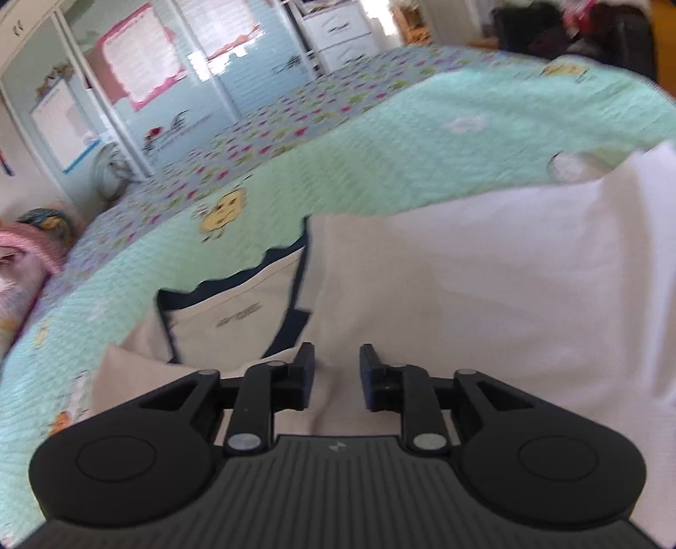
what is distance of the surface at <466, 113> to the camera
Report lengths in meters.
0.332 meters

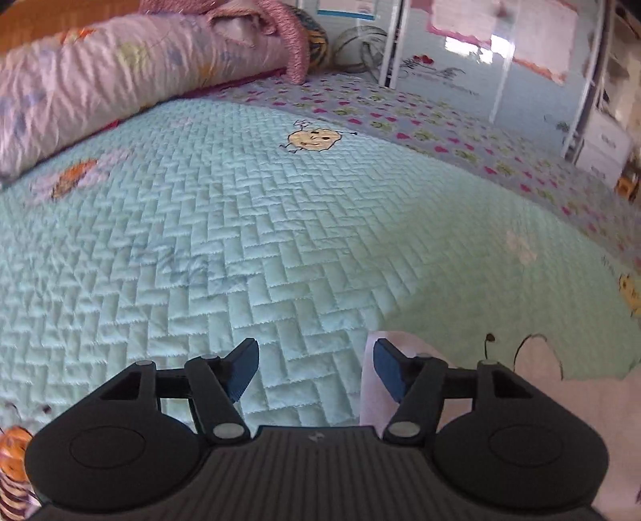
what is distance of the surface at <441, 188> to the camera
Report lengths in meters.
0.366 meters

